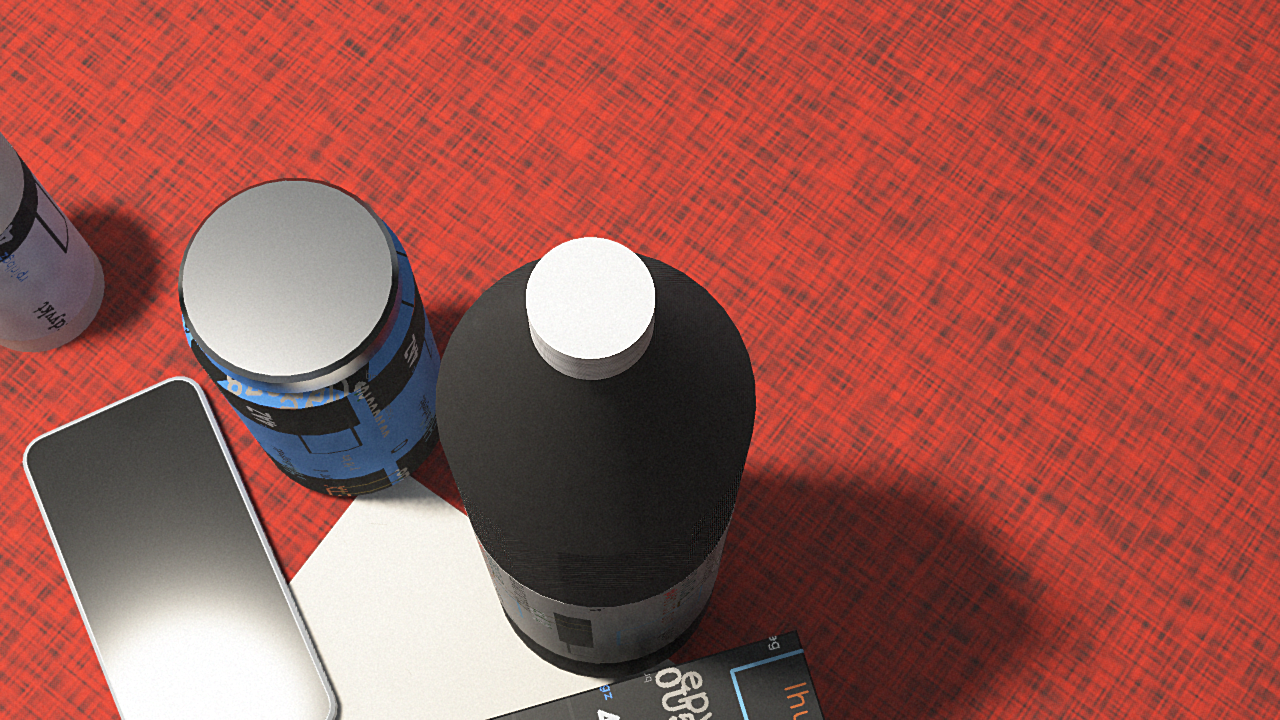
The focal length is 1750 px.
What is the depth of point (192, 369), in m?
0.726
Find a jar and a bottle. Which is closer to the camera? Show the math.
Jar: pixel (314, 333), depth ≈ 57.3 cm
Bottle: pixel (598, 450), depth ≈ 43.7 cm
Comparison: 43.7 < 57.3
Closer to the camera: bottle
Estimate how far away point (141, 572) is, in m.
0.689
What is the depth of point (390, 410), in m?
0.627
